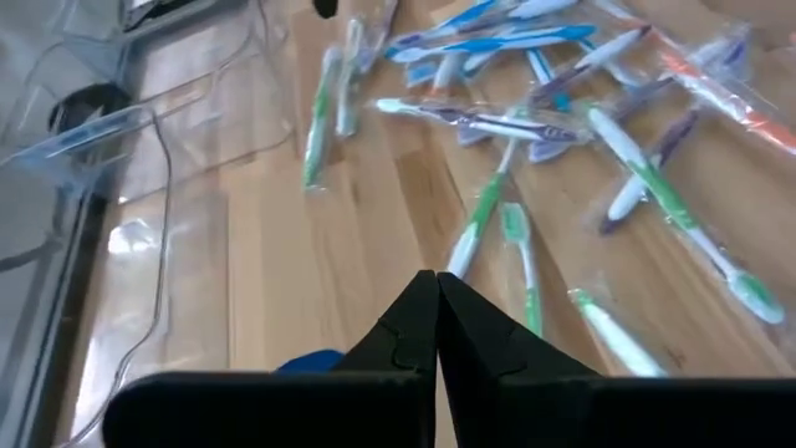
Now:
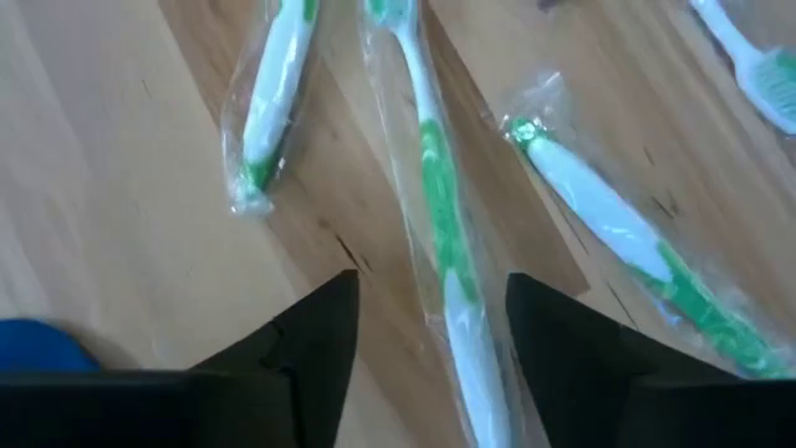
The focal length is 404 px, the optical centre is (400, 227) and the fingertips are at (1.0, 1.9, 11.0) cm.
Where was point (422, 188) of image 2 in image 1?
[523, 321]
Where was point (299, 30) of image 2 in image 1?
[472, 241]
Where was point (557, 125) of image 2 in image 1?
[604, 298]
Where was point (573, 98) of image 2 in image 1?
[615, 285]
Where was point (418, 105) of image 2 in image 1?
[527, 280]
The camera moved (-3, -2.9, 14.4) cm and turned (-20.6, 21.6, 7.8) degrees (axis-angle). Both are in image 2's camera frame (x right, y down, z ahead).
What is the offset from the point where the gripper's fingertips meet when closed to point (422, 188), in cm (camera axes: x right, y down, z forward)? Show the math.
In image 1: (523, 321)
Lens distortion: small
With the camera's turn undone = (523, 321) rotated by (20.6, -21.6, -7.8) degrees = (366, 165)
Parallax in x = 366 - 422 = -56 px
Pixels from centre = 366 - 400 = -34 px
Depth = (focal length * move right - pixels from centre * move ahead) / parallax = (404 * (-3) - (-34) * 14.4) / (-56) = (-1212 - (-489.6)) / (-56) = -722.4 / (-56) = 12.9 cm
Right of the camera = (x - centre x) * depth / focal length = (422 - 400) * 12.9 / 404 = 0.7 cm
Down from the camera = (y - centre y) * depth / focal length = (188 - 227) * 12.9 / 404 = -1.2 cm
From the fingertips = (right, down, depth) - fingertips = (0.7, -1.2, 12.9) - (1.0, 1.9, 11.0) = (-0.3, -3.1, 1.9) cm
If I closed now, would that point be between the fingertips? no
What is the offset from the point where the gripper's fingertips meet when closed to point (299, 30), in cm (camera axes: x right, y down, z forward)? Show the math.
In image 1: (472, 241)
Lens distortion: small
With the camera's turn undone = (472, 241) rotated by (20.6, -21.6, -7.8) degrees = (307, 89)
Parallax in y = 89 - 30 = 59 px
Pixels from centre = 89 - 227 = -138 px
Depth = (focal length * move down - pixels from centre * move ahead) / parallax = (404 * (-2.9) - (-138) * 14.4) / 59 = (-1171.6 - (-1987.2)) / 59 = 815.6 / 59 = 13.8 cm
Right of the camera = (x - centre x) * depth / focal length = (299 - 400) * 13.8 / 404 = -3.5 cm
Down from the camera = (y - centre y) * depth / focal length = (30 - 227) * 13.8 / 404 = -6.7 cm
From the fingertips = (right, down, depth) - fingertips = (-3.5, -6.7, 13.8) - (1.0, 1.9, 11.0) = (-4.5, -8.6, 2.8) cm
If I closed now, would that point be between the fingertips? no
